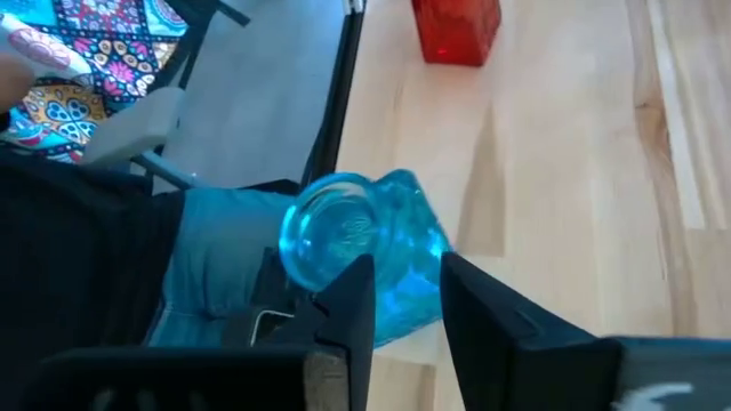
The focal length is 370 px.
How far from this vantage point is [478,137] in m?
0.270

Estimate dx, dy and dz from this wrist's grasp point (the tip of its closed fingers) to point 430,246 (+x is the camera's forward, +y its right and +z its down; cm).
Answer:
(4.5, 1.3, -0.2)

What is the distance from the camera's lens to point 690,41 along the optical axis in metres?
0.239

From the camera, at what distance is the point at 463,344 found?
0.082 m

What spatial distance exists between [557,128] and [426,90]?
106 millimetres

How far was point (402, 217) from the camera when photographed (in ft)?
0.513

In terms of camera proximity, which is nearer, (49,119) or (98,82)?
(49,119)

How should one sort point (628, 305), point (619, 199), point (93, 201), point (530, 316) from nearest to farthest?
point (530, 316), point (628, 305), point (619, 199), point (93, 201)

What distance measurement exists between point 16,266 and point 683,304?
0.532 metres

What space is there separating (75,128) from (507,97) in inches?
69.57

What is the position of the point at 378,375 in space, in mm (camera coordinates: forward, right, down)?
(234, 4, 107)

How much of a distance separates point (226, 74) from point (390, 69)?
1710 mm

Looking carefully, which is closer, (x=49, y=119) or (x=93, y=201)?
(x=93, y=201)

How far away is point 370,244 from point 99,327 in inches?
15.83

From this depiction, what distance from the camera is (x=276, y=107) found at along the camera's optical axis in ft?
5.125

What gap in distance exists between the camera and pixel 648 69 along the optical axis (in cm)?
24.2

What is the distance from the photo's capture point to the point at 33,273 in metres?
0.362

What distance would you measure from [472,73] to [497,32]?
0.139 ft

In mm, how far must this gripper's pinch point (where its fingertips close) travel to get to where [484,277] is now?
27

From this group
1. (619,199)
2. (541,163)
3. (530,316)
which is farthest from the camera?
(541,163)

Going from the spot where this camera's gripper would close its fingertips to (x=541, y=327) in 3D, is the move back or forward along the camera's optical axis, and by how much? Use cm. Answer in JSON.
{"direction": "back", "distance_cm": 4.5}

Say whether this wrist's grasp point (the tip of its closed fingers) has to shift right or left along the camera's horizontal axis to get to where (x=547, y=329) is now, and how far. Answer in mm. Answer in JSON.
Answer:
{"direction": "right", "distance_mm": 19}

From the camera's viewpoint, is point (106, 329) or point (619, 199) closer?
point (619, 199)

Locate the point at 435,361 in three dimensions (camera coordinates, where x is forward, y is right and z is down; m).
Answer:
(0.225, 0.038, 0.095)

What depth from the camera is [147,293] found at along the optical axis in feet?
1.403

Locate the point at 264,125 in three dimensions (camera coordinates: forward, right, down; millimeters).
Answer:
(1550, -456, -339)

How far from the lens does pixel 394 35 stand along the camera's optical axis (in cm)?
34.0
